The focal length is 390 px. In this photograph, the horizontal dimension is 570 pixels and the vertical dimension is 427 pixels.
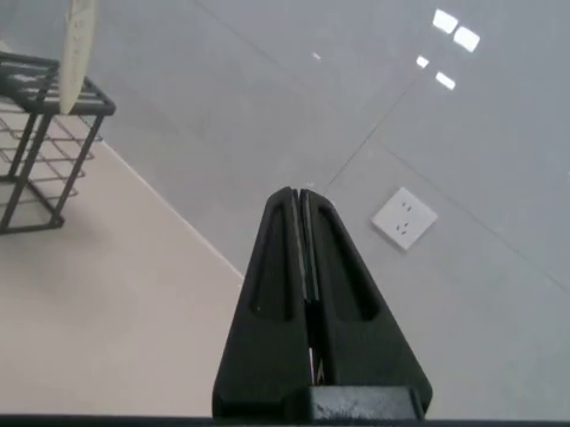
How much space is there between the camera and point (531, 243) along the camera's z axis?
2.153 ft

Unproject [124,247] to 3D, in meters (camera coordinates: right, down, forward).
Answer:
(-0.274, 0.058, 0.650)

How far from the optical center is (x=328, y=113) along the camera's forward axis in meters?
0.753

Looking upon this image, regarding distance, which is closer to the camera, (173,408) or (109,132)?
(173,408)

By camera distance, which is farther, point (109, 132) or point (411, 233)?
point (109, 132)

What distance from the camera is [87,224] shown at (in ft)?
2.076

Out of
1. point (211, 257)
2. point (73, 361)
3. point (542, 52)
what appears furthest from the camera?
point (211, 257)

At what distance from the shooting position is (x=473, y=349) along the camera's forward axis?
0.702 meters

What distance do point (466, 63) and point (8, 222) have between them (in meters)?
0.744

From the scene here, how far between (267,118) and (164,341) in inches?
18.64

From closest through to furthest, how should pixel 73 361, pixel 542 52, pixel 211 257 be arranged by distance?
1. pixel 73 361
2. pixel 542 52
3. pixel 211 257

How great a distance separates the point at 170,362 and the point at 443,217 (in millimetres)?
505

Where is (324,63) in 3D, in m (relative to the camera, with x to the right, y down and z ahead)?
(0.075, -0.288, 0.749)

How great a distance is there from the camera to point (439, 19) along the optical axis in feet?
2.224

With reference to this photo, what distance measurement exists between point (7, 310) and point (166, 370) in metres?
0.201

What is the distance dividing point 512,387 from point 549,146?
414 millimetres

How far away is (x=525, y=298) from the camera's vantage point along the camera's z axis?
2.190ft

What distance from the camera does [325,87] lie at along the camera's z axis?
0.751 meters

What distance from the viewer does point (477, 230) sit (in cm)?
68.2

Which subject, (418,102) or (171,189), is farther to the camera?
(171,189)

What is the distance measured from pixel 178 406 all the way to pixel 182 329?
0.130 meters

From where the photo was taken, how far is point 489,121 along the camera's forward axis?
2.170 feet

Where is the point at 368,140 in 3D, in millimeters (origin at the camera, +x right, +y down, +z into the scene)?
(154, -136, 730)
